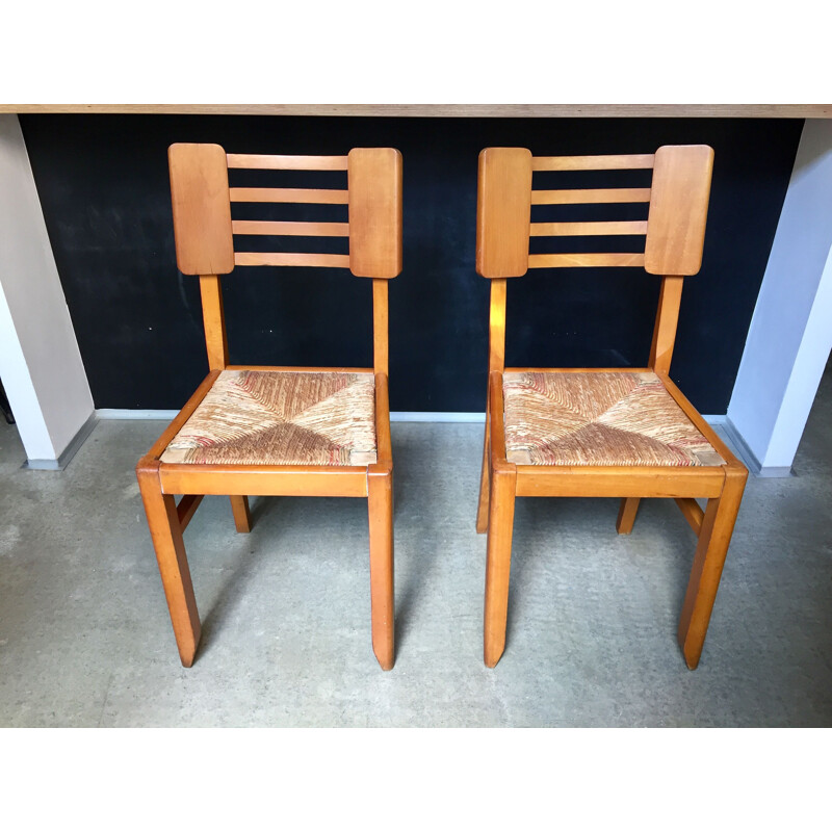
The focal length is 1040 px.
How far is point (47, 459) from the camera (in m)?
2.37
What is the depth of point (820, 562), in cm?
208.3
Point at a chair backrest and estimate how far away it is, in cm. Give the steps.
Position in the image: (657, 230)
Endpoints: (476, 230), (705, 219)
Size in the image = √((705 − 476)² + (230 − 219)²) = 229 px
Actual size ≈ 40.3 cm
Depth = focal length × actual size / size in the image = 1040 × 40.3 / 229 = 183.0 cm
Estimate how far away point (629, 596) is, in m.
1.99
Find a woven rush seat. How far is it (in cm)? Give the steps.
Position in the image: (599, 420)
Endpoints: (505, 410), (720, 456)
Size in the image = √((720 − 505)² + (456 − 410)²) = 220 px
Actual size ≈ 37.3 cm
Depth = focal length × actual size / size in the image = 1040 × 37.3 / 220 = 176.3 cm
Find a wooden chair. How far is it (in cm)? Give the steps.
Position in the image: (278, 403)
Endpoints: (190, 665), (294, 157)
Size in the image = √((294 − 190)² + (665 − 157)²) = 519 px
Actual size ≈ 89.0 cm
Depth = focal length × actual size / size in the image = 1040 × 89.0 / 519 = 178.3 cm
